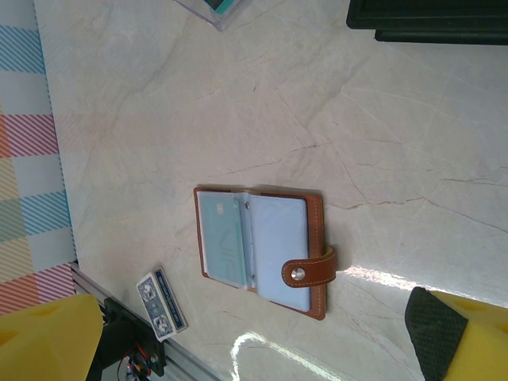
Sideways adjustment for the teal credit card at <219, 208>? 3.3 cm to the left
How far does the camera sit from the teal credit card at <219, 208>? about 31.1 cm
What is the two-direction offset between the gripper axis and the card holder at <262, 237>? 0.8 cm to the right / 8.6 cm down
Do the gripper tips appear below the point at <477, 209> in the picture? yes
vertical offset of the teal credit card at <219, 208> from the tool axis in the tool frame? 8.0 cm down
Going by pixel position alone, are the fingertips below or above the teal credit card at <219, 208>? below
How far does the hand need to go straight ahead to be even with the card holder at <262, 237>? about 16.2 cm
